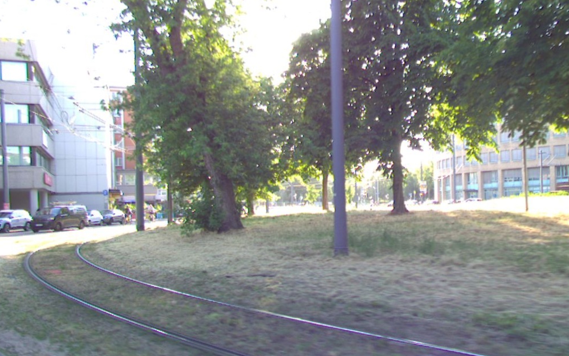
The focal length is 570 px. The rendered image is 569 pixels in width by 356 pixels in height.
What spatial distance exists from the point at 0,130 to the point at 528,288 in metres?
58.4

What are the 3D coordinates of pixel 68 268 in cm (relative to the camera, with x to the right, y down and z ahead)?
(-549, 230, 1555)

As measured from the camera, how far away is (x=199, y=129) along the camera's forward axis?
20.3 metres

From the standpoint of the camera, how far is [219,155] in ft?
62.8

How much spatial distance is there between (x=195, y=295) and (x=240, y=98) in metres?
10.4

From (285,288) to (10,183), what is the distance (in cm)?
5418

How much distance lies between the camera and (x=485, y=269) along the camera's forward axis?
8628 mm

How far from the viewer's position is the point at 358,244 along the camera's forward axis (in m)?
13.9

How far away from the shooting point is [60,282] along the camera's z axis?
42.8 ft

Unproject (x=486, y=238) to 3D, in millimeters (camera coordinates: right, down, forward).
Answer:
(4963, 1437, 13443)

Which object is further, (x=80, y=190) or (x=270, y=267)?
(x=80, y=190)

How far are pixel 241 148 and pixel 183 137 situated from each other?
77.6 inches

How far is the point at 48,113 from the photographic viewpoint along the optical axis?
68.8 meters

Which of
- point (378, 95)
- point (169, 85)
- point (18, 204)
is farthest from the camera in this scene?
point (18, 204)

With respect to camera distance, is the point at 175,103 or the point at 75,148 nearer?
the point at 175,103

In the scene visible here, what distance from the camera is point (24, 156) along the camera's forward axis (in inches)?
2305

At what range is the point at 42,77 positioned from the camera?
6331cm

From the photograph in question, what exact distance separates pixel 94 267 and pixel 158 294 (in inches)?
277

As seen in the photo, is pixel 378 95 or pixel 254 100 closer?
pixel 254 100

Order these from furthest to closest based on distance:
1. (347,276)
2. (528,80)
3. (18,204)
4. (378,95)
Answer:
(18,204) → (378,95) → (528,80) → (347,276)

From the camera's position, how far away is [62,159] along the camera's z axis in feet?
239

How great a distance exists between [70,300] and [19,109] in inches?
2124

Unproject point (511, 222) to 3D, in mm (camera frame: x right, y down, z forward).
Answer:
(7131, 1334, 17116)
